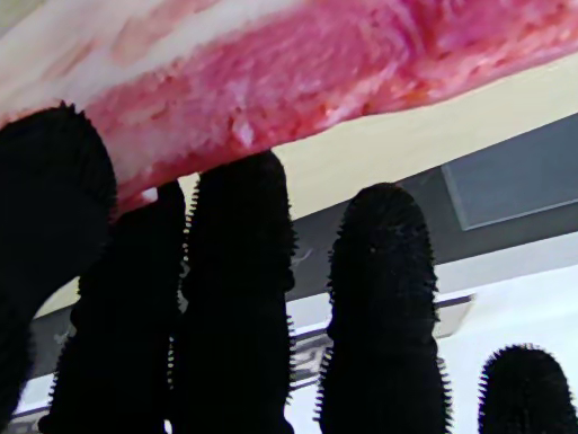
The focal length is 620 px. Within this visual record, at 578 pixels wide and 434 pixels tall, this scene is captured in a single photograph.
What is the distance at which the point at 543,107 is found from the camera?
0.44m

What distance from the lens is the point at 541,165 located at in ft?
1.59

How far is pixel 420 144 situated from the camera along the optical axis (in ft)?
1.53

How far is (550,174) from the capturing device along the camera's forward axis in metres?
0.48

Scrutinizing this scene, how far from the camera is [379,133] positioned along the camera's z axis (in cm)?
44.5

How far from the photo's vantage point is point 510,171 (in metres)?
0.49

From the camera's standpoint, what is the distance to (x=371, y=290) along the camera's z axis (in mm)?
129

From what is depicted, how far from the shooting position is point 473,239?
491mm

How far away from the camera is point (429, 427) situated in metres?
0.12
